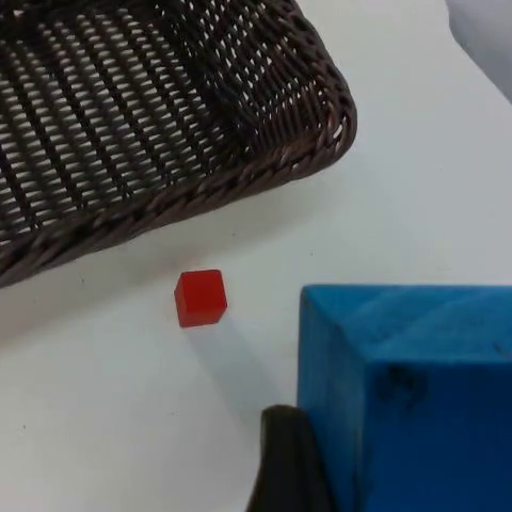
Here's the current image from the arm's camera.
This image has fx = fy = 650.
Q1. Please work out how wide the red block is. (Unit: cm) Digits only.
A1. 4

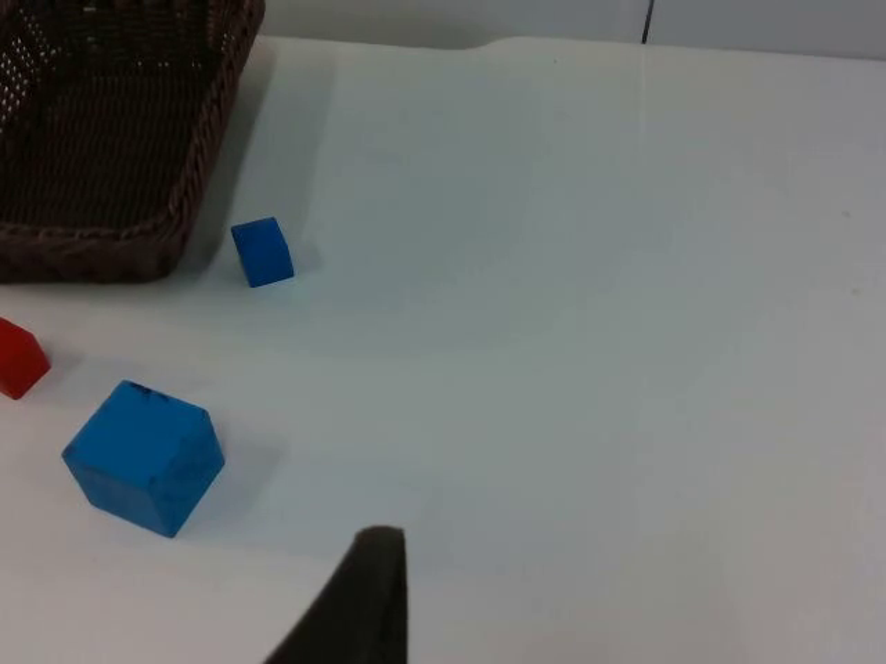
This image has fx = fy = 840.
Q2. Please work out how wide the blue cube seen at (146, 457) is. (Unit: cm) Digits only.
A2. 7

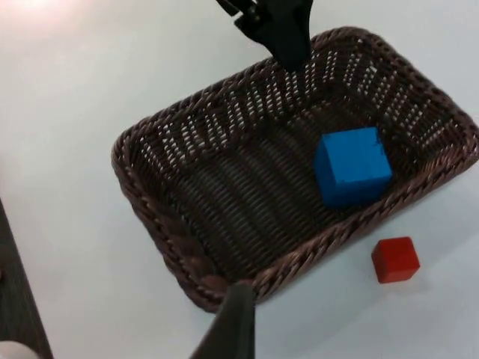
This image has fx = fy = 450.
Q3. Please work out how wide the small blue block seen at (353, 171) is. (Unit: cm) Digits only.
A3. 7

